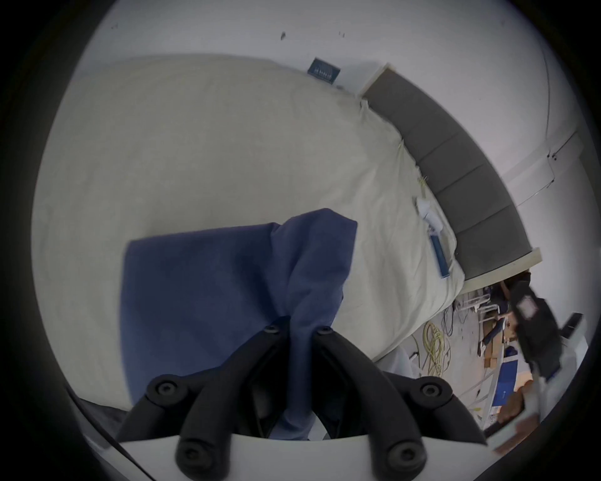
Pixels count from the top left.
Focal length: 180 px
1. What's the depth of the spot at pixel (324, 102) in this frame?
48.5 centimetres.
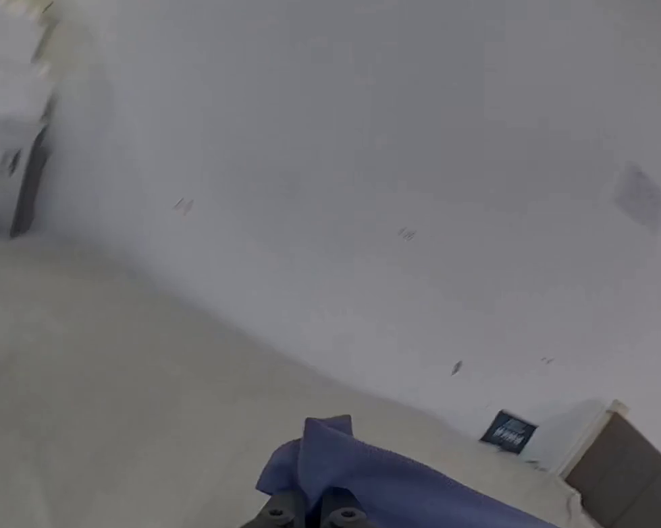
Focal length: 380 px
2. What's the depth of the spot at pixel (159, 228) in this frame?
112.4 centimetres.
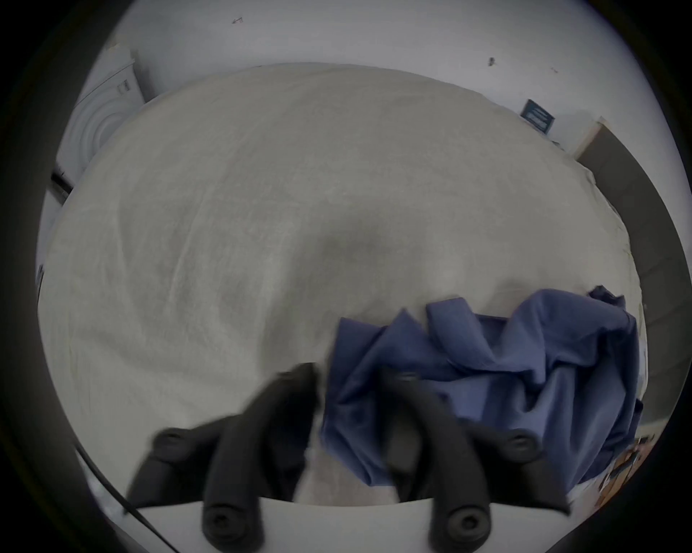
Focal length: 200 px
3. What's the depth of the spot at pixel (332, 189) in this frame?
15.0 centimetres.
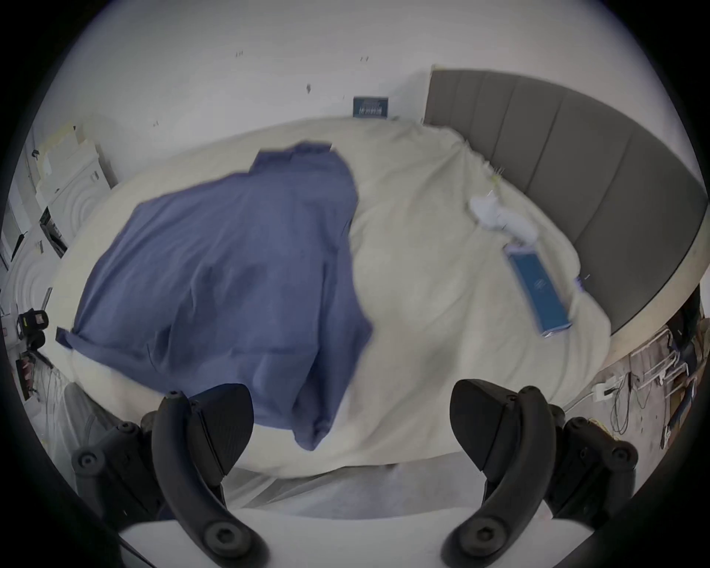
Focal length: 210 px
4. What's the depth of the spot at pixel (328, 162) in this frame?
38.7 centimetres.
